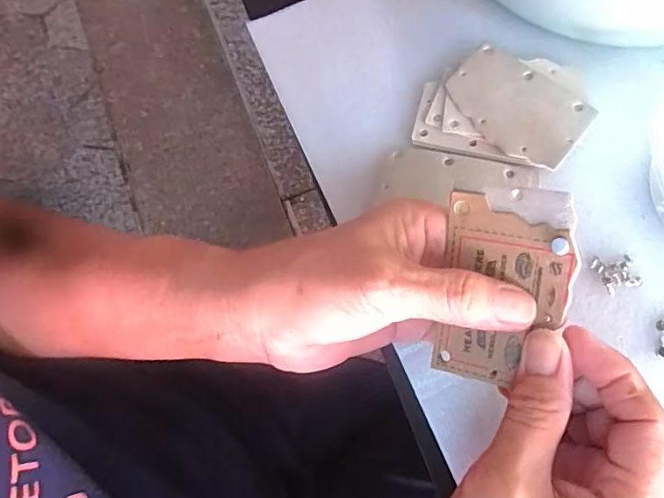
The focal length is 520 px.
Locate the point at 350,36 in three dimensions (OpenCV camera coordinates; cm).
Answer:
(1.3, -14.0, 34.6)

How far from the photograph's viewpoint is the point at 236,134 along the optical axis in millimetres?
1234

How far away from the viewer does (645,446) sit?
0.559 feet

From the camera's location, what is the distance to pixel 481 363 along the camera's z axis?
0.220 m

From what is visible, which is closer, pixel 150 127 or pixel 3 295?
pixel 3 295

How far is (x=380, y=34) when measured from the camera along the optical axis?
344mm

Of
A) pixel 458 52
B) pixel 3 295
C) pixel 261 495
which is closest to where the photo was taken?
pixel 3 295

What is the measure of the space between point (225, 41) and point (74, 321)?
1225 mm

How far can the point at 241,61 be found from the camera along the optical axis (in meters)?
1.326

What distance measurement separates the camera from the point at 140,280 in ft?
0.826

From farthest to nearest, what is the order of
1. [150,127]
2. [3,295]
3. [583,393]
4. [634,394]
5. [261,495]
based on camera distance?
[150,127] → [261,495] → [3,295] → [583,393] → [634,394]

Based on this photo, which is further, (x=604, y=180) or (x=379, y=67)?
(x=379, y=67)

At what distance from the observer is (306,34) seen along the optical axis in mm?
352

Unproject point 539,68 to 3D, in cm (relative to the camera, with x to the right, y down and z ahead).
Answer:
(12.8, -11.1, 30.7)

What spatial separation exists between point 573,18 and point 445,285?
0.192m

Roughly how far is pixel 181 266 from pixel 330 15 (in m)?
0.208

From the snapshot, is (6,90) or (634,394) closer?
(634,394)

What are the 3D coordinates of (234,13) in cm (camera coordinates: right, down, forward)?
(-23.9, -60.2, 138.6)

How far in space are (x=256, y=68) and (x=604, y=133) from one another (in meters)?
1.145

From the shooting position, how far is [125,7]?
4.717 ft

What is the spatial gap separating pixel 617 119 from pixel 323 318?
8.48 inches

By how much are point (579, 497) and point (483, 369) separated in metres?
0.062

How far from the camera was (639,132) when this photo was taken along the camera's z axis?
0.929ft
